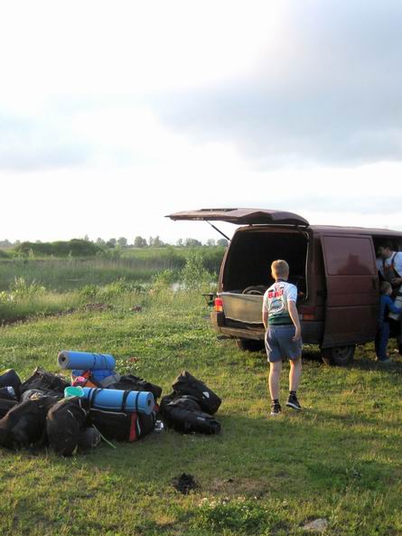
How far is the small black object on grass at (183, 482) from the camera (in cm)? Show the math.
Edges: (174, 489), (194, 476)
Real size ≈ 17.0 cm
Size in pixels = √((194 − 174)² + (489 − 476)²) = 24 px
Focal length ≈ 610 px
Depth = focal length × real size / size in pixels = 610 × 17.0 / 24 = 432.1 cm
